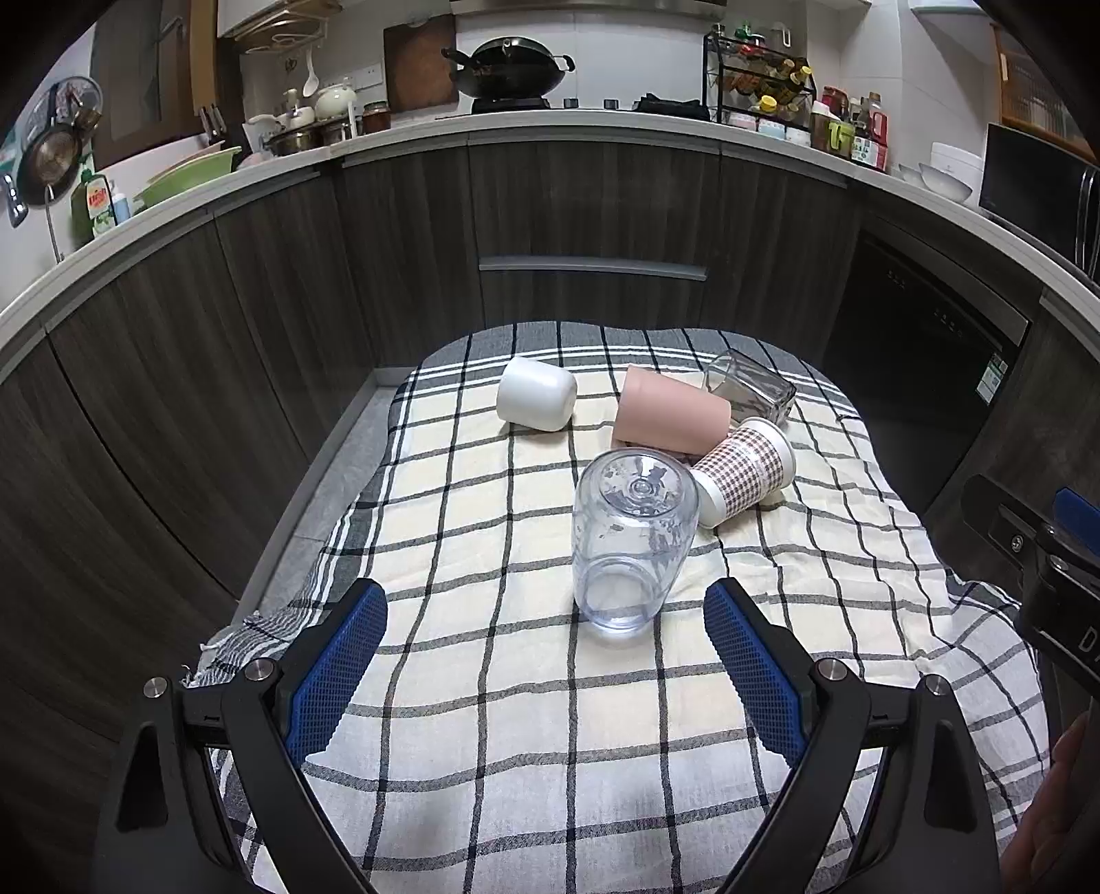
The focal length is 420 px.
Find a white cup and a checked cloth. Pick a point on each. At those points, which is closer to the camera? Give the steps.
White cup: at (538, 394), depth ≈ 39.3 cm
Checked cloth: at (523, 702), depth ≈ 24.4 cm
Depths: 24.4 < 39.3
Answer: checked cloth
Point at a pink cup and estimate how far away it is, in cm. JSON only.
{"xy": [671, 420], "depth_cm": 36.8}
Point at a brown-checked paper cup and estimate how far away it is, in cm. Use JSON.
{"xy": [746, 472], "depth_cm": 31.4}
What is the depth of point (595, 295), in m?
1.039
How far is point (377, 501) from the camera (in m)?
0.369
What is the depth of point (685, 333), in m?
0.580
